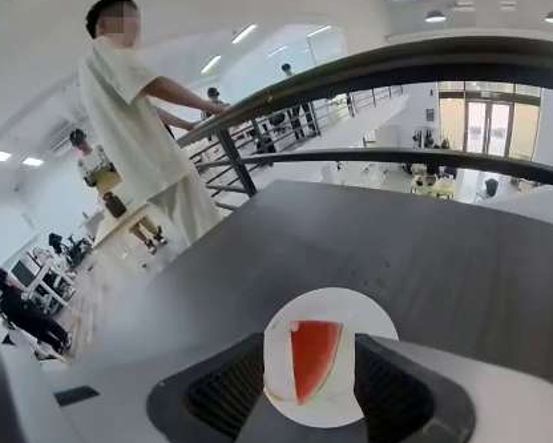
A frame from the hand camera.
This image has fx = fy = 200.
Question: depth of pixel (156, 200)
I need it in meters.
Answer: Estimated at 0.78 meters.

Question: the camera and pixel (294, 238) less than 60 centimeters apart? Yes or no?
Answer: yes

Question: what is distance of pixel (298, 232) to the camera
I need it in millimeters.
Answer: Roughly 363 millimeters from the viewpoint.

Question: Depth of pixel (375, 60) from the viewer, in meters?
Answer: Its depth is about 0.26 meters.

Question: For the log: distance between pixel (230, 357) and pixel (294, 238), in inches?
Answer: Roughly 11 inches.

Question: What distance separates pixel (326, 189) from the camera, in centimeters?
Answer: Roughly 44 centimeters.

